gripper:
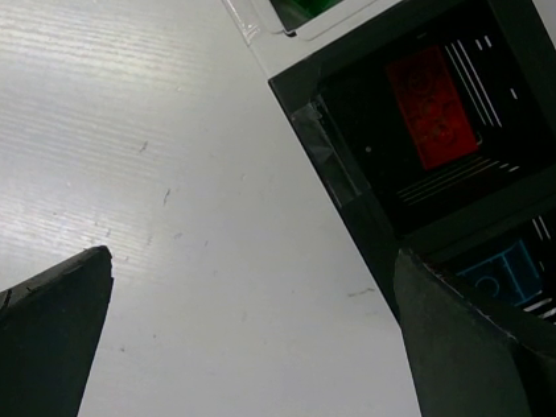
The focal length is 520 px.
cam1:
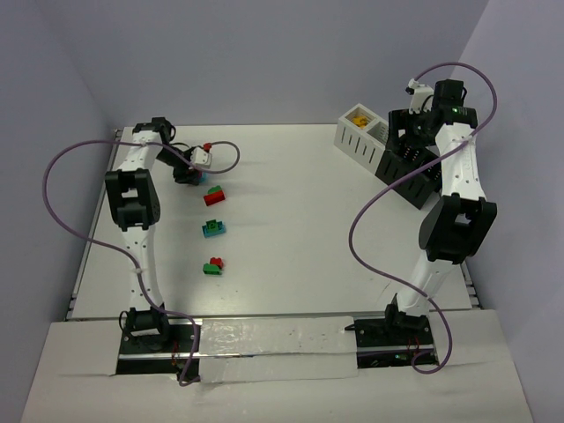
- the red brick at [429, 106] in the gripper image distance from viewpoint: 12 in
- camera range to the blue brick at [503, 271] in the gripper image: 11 in
